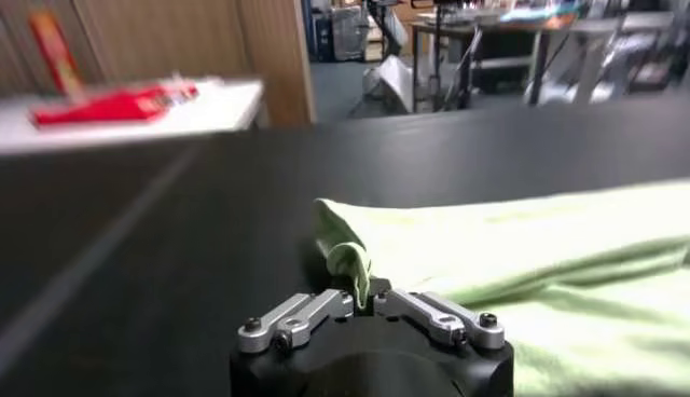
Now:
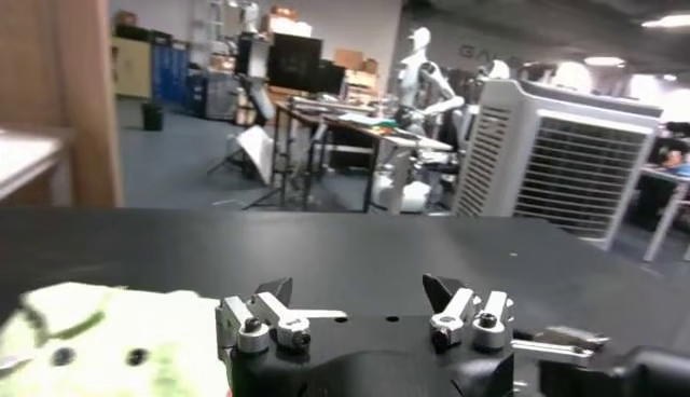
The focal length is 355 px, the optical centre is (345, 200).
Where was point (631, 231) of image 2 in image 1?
out of view
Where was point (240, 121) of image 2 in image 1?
[369, 58]
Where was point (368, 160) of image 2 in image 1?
[522, 71]
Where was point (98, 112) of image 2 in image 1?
[289, 48]
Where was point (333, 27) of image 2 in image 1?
out of view
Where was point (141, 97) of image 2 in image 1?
hidden
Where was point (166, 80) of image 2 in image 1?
hidden
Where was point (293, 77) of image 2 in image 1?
out of view
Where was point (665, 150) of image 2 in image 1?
out of view
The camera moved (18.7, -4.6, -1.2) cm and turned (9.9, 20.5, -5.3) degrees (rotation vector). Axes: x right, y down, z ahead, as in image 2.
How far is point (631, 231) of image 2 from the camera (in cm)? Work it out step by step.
Match in image 1: out of view, so can't triangulate
Depth by eye ≈ 349.7 cm
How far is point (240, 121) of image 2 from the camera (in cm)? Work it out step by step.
Match in image 1: (369, 58)
Lens distortion: small
Corrected for the turn = (369, 58) rotated by (-9.9, -20.5, 5.3) degrees = (251, 119)
Shift in x = 251 - 240 = 11 px
Pixels from centre = 251 - 345 = -94 px
Depth = (focal length × move right - pixels from centre × move ahead) / shift = (355 × 18.7 - (-94) × (-1.2)) / 11 = (6638.5 - 112.8) / 11 = 6525.7 / 11 = 593.2 cm
